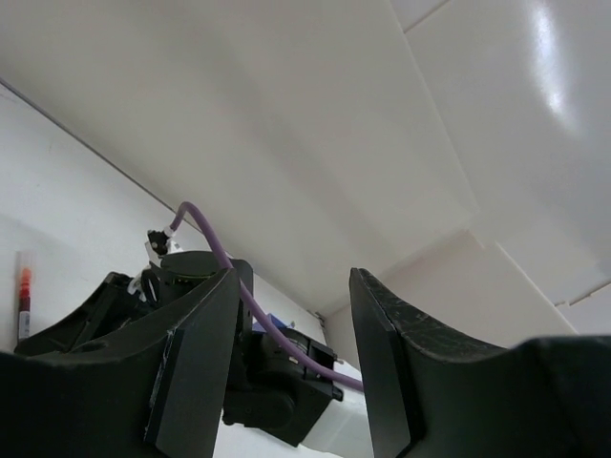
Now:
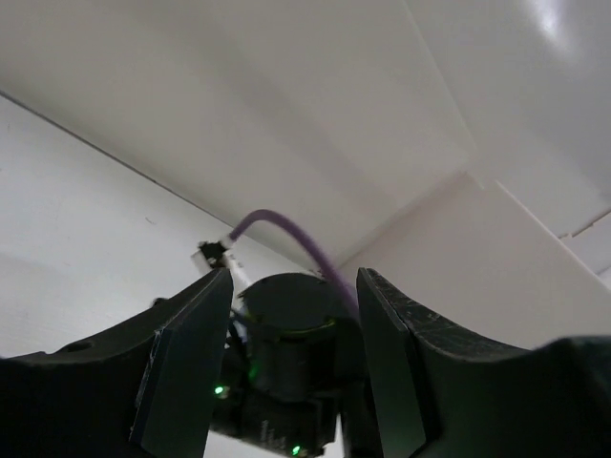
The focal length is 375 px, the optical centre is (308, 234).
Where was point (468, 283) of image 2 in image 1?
hidden
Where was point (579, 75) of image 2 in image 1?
[579, 153]
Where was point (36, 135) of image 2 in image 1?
[73, 156]
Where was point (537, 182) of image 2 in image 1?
[536, 248]
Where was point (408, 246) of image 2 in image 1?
[406, 297]
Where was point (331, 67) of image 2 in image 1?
[350, 122]
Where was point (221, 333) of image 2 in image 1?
on the gripper
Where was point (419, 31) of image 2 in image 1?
[433, 99]
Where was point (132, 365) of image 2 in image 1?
on the gripper
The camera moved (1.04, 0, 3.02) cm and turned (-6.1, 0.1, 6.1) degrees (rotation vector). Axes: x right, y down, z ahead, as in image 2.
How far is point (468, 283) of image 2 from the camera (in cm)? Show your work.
Match in image 1: hidden, so can't triangulate
Estimated depth ≈ 90.6 cm
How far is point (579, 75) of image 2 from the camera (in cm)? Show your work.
Match in image 1: (579, 153)
Lens distortion: small
Without the rotation = (579, 153) rotated by (6.1, -0.1, -6.1) degrees = (574, 81)
Parallax in y = 81 - 75 = 6 px, too small to triangulate
Estimated depth ≈ 88.1 cm
